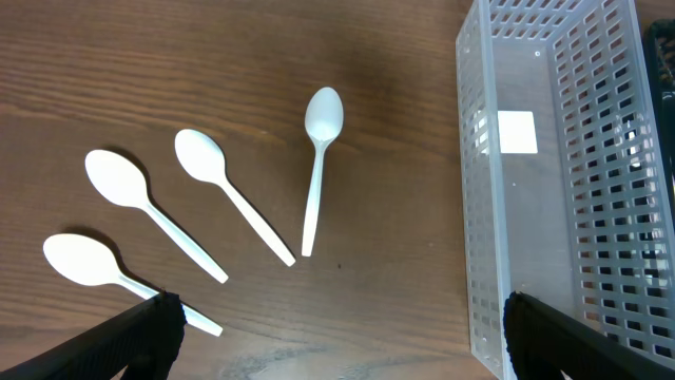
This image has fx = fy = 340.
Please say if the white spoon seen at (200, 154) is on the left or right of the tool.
Relative to the end effector, the white spoon seen at (200, 154) falls on the left.
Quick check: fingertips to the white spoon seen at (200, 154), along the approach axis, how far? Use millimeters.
The approach-axis offset between the TCP and the white spoon seen at (200, 154) is 236 mm.
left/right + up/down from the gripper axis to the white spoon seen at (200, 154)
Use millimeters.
Aligning the claw with the white spoon seen at (200, 154) in gripper coordinates takes 132 mm to the left and 40 mm down.
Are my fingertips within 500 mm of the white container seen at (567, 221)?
Yes
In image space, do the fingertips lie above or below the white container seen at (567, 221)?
In the photo, the fingertips are below the white container seen at (567, 221).
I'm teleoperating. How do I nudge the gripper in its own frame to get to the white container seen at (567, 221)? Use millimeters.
Measured from the fingertips in the tool frame, the white container seen at (567, 221) lies 224 mm to the right, 101 mm down and 216 mm forward.
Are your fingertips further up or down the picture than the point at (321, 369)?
In the picture, the fingertips appear further up.
